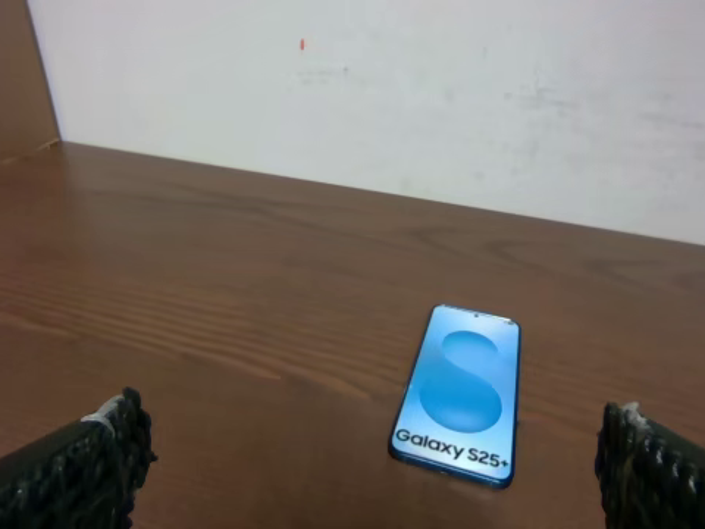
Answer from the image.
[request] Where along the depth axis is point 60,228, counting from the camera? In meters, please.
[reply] The camera is 0.488 meters from point 60,228.
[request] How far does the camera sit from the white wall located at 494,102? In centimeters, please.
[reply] Around 53.4 centimeters.
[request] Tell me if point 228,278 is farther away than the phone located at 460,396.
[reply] Yes
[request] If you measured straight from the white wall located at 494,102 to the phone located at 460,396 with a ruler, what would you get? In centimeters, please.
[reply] My estimate is 35.9 centimeters.
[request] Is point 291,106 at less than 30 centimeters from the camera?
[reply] No
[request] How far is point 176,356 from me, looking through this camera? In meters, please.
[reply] I'd say 0.347 meters.
